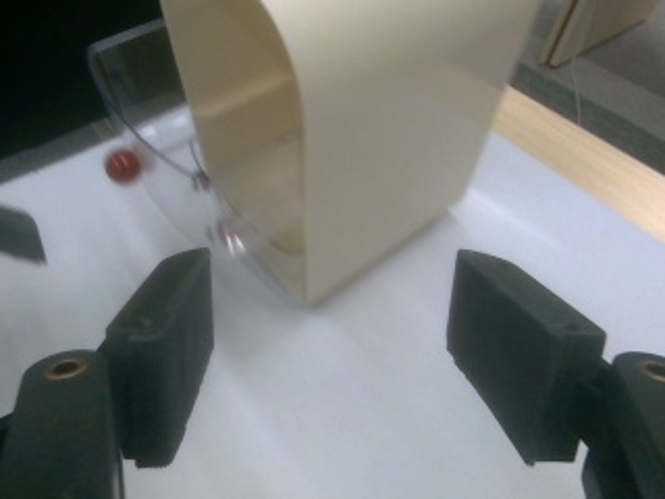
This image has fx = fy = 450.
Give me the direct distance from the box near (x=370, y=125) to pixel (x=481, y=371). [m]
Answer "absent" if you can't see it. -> approximately 0.148 m
